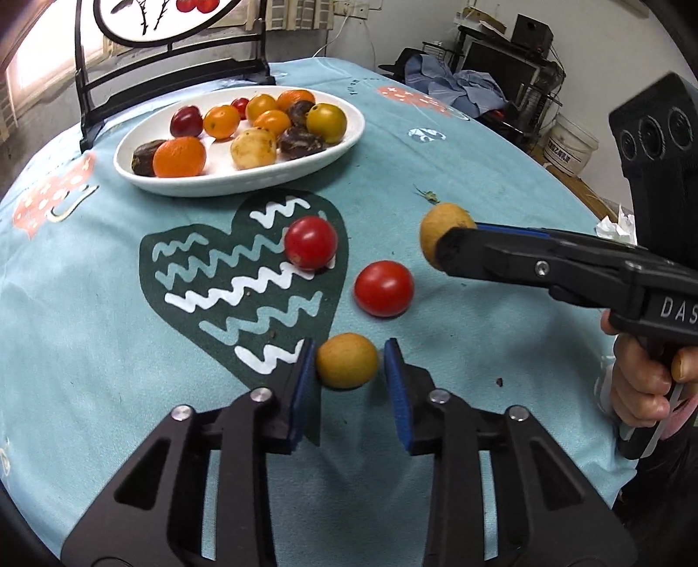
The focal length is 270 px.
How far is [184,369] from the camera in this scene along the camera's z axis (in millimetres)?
109

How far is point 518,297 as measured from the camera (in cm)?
16.3

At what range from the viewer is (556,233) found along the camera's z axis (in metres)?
0.10

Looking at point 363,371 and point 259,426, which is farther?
point 363,371

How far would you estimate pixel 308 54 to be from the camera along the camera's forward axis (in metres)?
0.85

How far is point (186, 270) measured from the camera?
14.1 cm

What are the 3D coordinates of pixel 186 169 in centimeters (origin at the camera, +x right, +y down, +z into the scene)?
(-12.1, -8.0, 16.3)

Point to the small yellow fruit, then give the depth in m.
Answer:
(346, 360), 0.107 m

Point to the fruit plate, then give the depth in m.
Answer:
(244, 181), 0.154 m

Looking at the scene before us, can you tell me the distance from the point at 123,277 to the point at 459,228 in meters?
0.19

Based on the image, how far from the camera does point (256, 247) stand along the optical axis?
0.16m

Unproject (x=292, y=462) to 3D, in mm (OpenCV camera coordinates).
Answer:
(-24, 80, 93)

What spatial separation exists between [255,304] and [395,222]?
0.11 m

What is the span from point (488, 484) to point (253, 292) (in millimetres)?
165

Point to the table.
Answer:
(87, 327)

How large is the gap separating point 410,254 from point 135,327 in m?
0.18

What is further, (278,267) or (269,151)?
(269,151)

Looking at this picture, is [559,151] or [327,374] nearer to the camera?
[327,374]

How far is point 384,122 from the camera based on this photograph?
0.29 meters

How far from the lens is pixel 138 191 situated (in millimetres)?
174
